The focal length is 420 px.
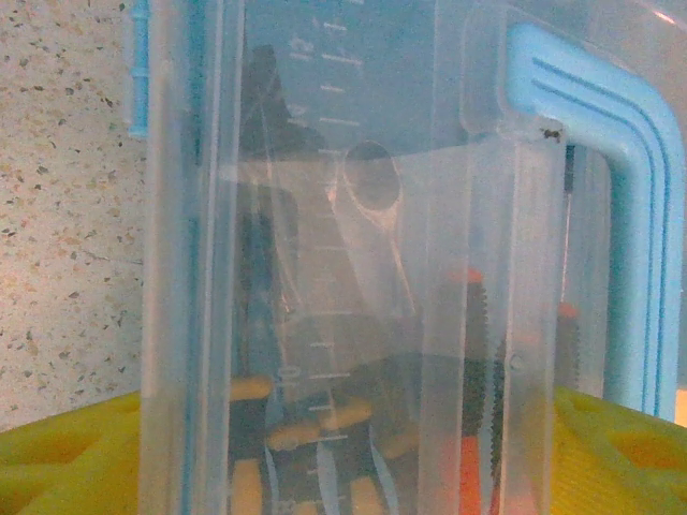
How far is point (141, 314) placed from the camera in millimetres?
166

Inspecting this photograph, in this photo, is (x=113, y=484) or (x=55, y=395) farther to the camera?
(x=55, y=395)

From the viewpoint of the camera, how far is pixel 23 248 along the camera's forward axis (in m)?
0.152

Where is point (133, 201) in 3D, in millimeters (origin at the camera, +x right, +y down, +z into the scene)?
(-83, -22, 165)

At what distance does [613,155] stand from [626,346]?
41mm

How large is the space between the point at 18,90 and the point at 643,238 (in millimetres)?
201

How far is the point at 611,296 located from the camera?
93 millimetres

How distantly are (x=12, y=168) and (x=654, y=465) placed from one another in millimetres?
200

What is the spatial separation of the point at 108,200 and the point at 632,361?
0.176 metres

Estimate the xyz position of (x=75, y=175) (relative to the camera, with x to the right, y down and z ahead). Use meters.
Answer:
(-0.102, -0.031, 0.157)

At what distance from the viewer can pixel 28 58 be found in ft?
0.496

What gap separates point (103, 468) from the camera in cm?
6.5

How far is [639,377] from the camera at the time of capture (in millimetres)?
90

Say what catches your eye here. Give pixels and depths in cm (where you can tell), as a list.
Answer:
- blue handle [644,215]: 8.9 cm
- ratchet wrench [370,209]
- orange-handled screwdrivers [472,451]
- clear lid [451,268]

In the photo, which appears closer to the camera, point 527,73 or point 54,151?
point 527,73

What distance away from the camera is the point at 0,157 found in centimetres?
14.9

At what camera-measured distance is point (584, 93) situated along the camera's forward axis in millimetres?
83

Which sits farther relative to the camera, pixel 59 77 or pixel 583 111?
pixel 59 77
